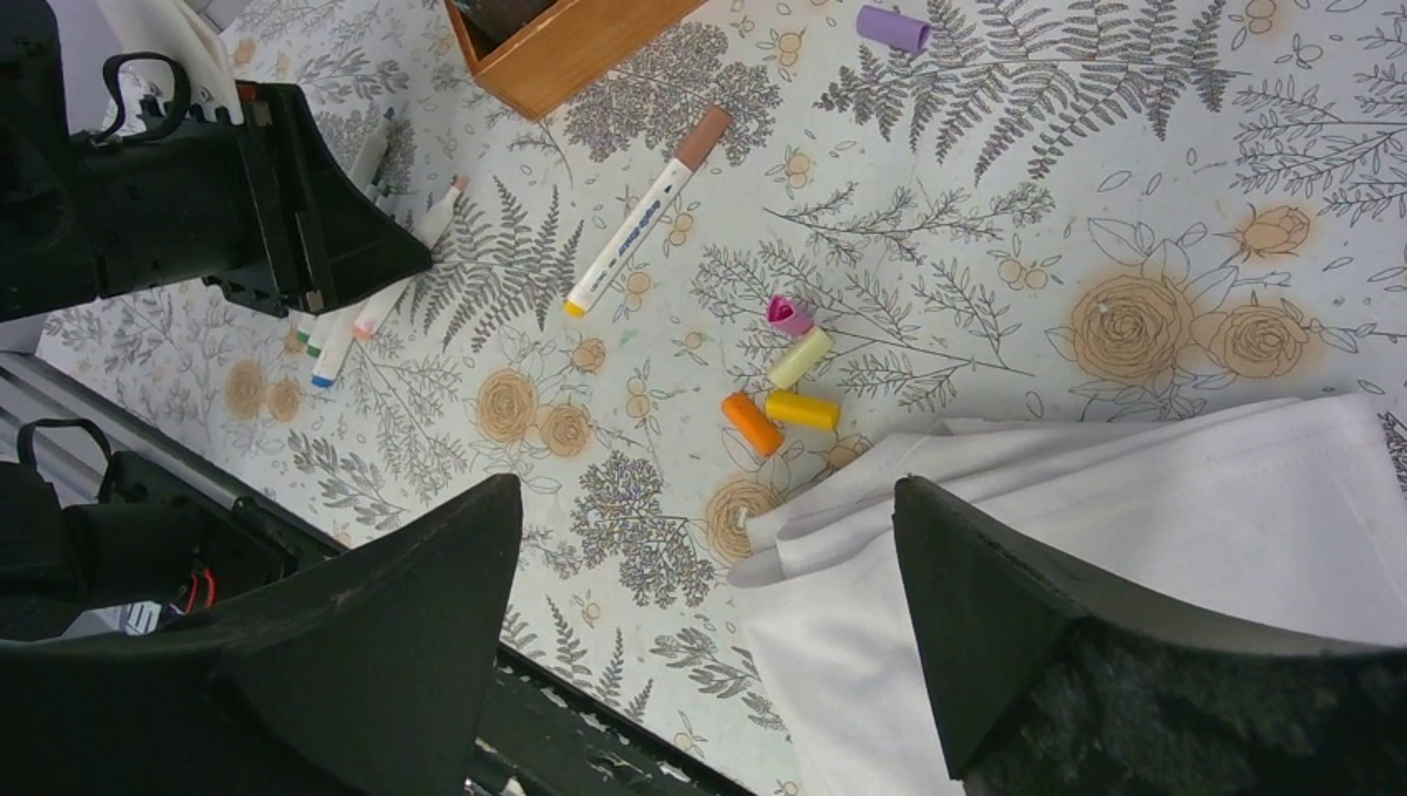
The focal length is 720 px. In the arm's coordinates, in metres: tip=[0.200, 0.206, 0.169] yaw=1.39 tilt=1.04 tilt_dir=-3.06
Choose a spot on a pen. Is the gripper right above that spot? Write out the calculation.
Pen: at (710, 128)
Going straight down, the gripper lands at: (862, 486)
Offset right in the picture: about -0.069 m
Offset up in the picture: about 0.166 m
Picture right, in the arm's axes = (cos(yaw), sin(yaw)) = (cos(1.39), sin(1.39)) = (0.180, 0.984)
Picture up, in the arm's axes = (-sin(yaw), cos(yaw)) = (-0.984, 0.180)
Move = offset right * picture right + offset up * picture up = -0.069 * (0.180, 0.984) + 0.166 * (-0.984, 0.180) = (-0.176, -0.038) m
Goal = tip + move = (0.200, 0.206) + (-0.176, -0.038) = (0.024, 0.168) m
Length of the move = sqrt((-0.176)^2 + (-0.038)^2) = 0.180 m
Lined up (within 0.02 m)? 0.180 >= 0.02, so no
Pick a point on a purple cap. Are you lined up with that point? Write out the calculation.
Purple cap: at (896, 33)
Going straight down, the gripper lands at: (862, 486)
Offset right in the picture: about 0.016 m
Offset up in the picture: about 0.196 m
Picture right, in the arm's axes = (cos(yaw), sin(yaw)) = (cos(1.39), sin(1.39)) = (0.180, 0.984)
Picture up, in the arm's axes = (-sin(yaw), cos(yaw)) = (-0.984, 0.180)
Move = offset right * picture right + offset up * picture up = 0.016 * (0.180, 0.984) + 0.196 * (-0.984, 0.180) = (-0.190, 0.051) m
Goal = tip + move = (0.200, 0.206) + (-0.190, 0.051) = (0.010, 0.257) m
Length of the move = sqrt((-0.190)^2 + 0.051^2) = 0.197 m
Lined up (within 0.02 m)? 0.197 >= 0.02, so no
